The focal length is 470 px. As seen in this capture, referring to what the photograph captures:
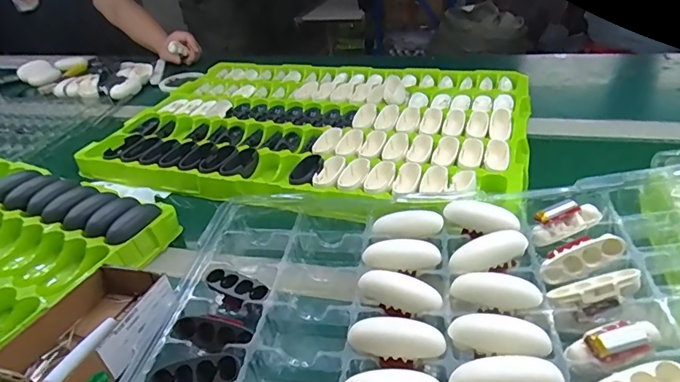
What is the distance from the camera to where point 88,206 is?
0.492 meters

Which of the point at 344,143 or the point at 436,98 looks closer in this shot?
the point at 344,143

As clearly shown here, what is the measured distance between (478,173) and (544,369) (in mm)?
281

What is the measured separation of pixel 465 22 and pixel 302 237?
6.224ft

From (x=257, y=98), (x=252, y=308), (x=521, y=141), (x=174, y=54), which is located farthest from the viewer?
(x=174, y=54)

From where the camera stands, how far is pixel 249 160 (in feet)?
2.001

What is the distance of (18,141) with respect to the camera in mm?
723

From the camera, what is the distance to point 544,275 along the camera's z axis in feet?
1.245

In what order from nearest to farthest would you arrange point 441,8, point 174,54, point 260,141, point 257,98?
point 260,141 < point 257,98 < point 174,54 < point 441,8

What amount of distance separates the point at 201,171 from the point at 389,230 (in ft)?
0.873

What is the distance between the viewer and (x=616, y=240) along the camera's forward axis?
366 mm

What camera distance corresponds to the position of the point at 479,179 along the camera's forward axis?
53.3 centimetres

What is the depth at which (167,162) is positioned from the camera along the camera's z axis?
1.989ft

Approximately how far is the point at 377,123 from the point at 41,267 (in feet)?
1.446

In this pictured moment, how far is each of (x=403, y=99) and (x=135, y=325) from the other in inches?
19.12

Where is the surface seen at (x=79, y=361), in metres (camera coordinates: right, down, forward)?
(-0.186, 0.121, 0.332)

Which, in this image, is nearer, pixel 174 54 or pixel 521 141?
pixel 521 141

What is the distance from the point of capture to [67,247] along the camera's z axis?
0.476 m

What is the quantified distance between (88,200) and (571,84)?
73.9cm

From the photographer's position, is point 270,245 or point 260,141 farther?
point 260,141

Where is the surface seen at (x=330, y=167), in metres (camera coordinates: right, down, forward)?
(-0.012, -0.030, 0.583)

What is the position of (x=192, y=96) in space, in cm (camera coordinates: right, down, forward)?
(-26.0, -16.6, 82.0)

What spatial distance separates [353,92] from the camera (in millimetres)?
753
